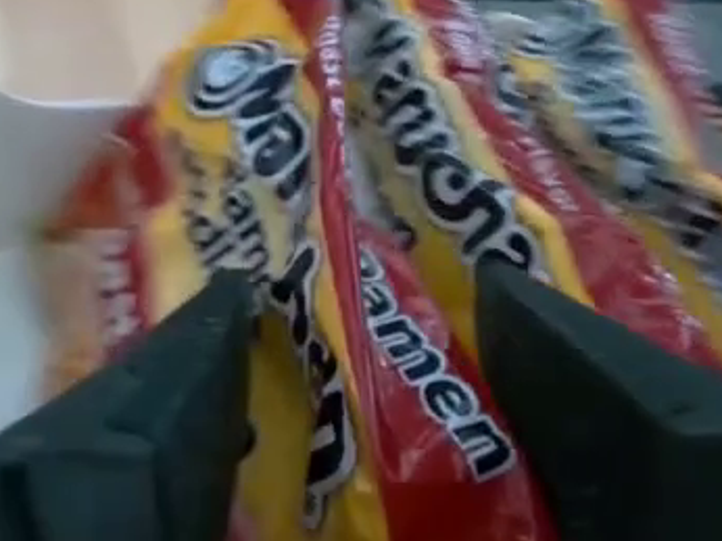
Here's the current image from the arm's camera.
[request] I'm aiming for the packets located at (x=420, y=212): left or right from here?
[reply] right
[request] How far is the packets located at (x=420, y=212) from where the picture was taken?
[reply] 4.7 in
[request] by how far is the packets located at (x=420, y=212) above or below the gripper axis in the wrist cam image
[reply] 0.4 in up
